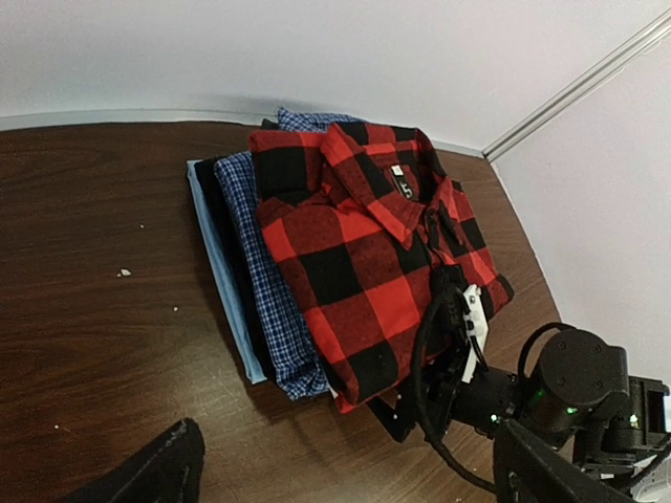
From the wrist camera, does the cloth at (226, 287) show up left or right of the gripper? left
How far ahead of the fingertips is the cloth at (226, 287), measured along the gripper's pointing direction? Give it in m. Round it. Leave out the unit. 0.20
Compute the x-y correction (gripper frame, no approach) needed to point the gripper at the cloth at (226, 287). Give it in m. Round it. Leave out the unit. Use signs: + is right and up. (-0.11, -0.06)
